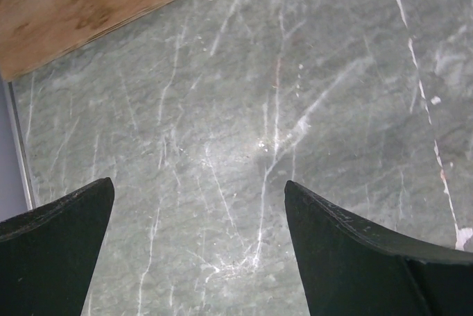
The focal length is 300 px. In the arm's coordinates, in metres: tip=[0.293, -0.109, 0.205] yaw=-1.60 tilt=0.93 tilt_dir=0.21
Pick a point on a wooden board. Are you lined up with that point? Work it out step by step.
Wooden board: at (48, 17)
Where the gripper would land if it went straight down: (257, 169)
Error right in the image ≈ -0.286 m
Error up in the image ≈ 0.200 m
Image right, in the arm's axes = (cos(yaw), sin(yaw)) = (cos(-1.60), sin(-1.60)) = (-0.029, -1.000)
Image up, in the arm's axes = (-sin(yaw), cos(yaw)) = (1.000, -0.029)
Move = error right · image right + error up · image up = -0.286 · (-0.029, -1.000) + 0.200 · (1.000, -0.029) = (0.208, 0.280) m
New position = tip + move = (0.293, -0.109) + (0.208, 0.280) = (0.501, 0.171) m
Length of the move = √(0.208² + 0.280²) = 0.349 m
Lined up (within 0.02 m)? 0.349 ≥ 0.02, so no
